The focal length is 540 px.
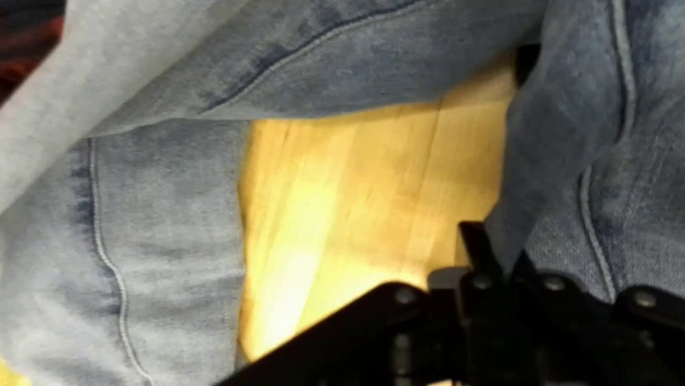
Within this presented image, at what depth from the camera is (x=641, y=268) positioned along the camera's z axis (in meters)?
0.192

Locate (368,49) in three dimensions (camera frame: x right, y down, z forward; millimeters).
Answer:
(11, -59, 220)

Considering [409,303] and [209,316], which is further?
[209,316]

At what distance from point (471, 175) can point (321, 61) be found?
0.084 meters

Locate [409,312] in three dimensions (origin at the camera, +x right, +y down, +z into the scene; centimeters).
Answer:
(1.4, 2.5, 11.1)

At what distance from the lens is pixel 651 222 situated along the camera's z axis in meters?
0.191

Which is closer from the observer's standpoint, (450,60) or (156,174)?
(450,60)

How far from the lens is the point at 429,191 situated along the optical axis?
0.243 meters

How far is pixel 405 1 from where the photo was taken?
8.06 inches

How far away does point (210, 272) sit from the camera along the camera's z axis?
0.282 m

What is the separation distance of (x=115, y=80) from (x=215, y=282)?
4.87 inches

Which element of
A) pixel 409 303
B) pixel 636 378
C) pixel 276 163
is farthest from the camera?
pixel 276 163

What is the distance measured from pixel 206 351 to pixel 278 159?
0.353 feet

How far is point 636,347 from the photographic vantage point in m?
0.091

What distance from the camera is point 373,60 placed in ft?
0.736

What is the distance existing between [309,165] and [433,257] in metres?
0.073

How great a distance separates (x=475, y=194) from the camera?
23.8 centimetres

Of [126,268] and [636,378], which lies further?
[126,268]

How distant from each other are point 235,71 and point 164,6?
0.171 ft

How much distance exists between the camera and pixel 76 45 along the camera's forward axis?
18.7 centimetres

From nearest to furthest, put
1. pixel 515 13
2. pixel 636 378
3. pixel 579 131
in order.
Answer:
pixel 636 378 < pixel 579 131 < pixel 515 13

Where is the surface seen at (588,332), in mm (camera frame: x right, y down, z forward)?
(46, 26, 96)
